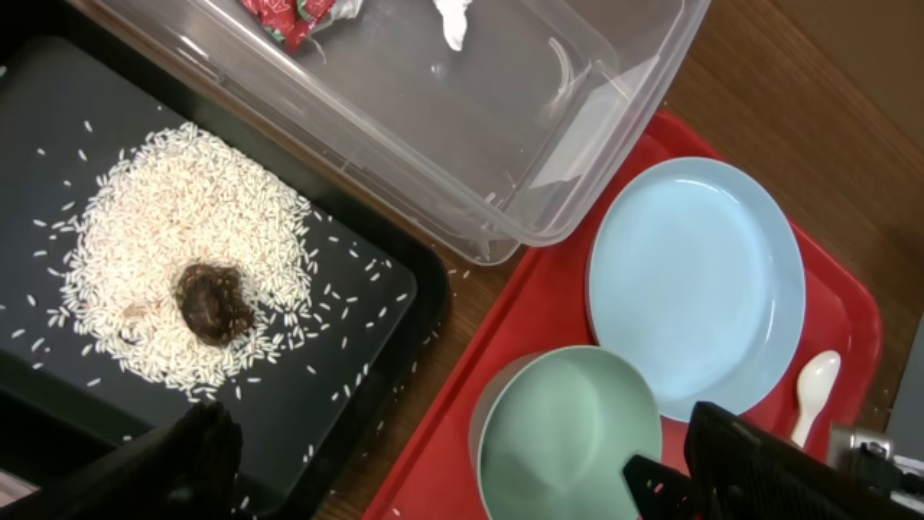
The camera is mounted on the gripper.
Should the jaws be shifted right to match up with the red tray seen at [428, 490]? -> No
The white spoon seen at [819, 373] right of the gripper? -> Yes
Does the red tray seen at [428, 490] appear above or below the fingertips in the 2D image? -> Below
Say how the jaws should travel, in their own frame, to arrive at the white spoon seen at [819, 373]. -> 28.0 cm right; 16.7 cm down; 21.9 cm forward
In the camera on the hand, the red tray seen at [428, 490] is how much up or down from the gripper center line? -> 17.9 cm down
